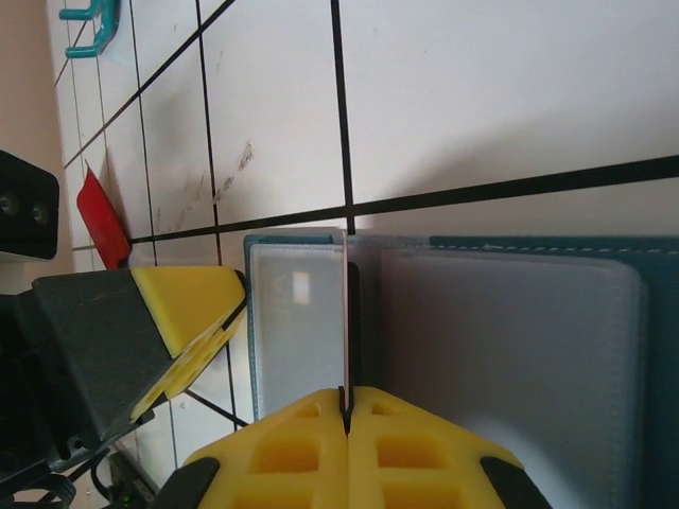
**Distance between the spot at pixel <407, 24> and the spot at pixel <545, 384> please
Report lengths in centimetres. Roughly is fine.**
Just about 10 centimetres.

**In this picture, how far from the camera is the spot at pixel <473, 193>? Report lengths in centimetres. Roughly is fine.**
Roughly 11 centimetres.

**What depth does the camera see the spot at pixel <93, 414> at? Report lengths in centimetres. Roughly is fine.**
The camera is 14 centimetres from the spot at pixel <93, 414>.

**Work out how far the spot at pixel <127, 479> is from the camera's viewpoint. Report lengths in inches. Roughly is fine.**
I'd estimate 15 inches.

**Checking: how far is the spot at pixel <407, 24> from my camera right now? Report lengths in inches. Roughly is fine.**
Close to 5 inches.

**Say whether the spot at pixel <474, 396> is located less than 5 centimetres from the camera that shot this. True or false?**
False.

